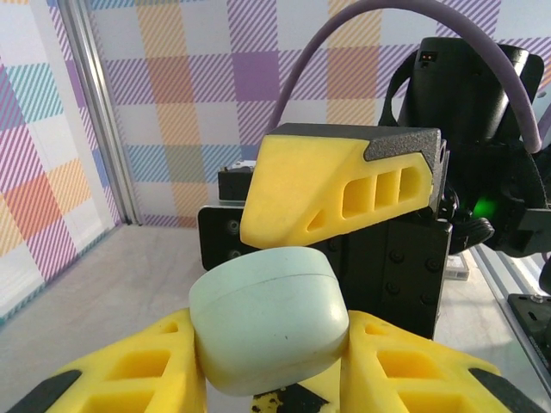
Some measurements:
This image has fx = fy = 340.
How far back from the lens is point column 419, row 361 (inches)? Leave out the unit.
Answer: 2.6
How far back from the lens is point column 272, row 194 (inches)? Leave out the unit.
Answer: 3.6
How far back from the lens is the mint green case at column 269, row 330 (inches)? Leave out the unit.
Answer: 2.7
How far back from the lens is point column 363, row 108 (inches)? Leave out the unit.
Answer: 24.5
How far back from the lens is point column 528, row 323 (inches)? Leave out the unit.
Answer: 17.1
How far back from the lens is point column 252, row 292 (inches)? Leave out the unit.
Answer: 2.8
